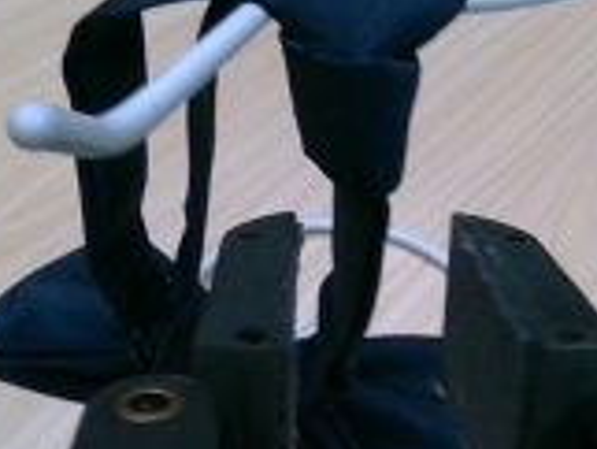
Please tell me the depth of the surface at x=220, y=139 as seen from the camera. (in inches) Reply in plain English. About 14.7 inches.
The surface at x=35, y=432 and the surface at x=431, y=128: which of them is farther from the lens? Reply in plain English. It would be the surface at x=431, y=128.
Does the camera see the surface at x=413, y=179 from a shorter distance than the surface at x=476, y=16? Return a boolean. true
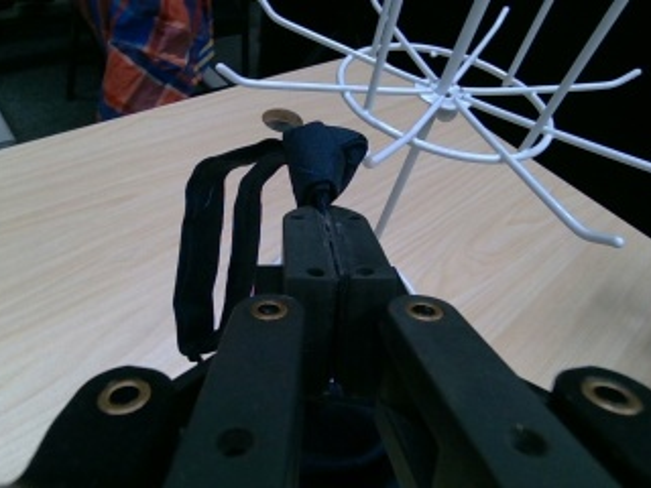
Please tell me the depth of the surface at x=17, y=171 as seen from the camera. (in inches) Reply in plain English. About 15.1 inches.
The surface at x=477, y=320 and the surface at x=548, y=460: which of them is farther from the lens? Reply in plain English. It would be the surface at x=477, y=320.
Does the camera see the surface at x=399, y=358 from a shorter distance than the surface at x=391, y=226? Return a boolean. true
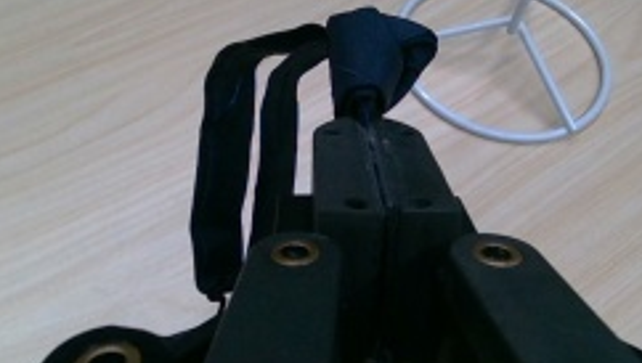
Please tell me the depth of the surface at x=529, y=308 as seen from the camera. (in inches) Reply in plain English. About 2.6 inches.
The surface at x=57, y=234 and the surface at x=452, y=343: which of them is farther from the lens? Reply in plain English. It would be the surface at x=57, y=234.
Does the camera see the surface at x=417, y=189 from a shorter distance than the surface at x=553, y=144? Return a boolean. true
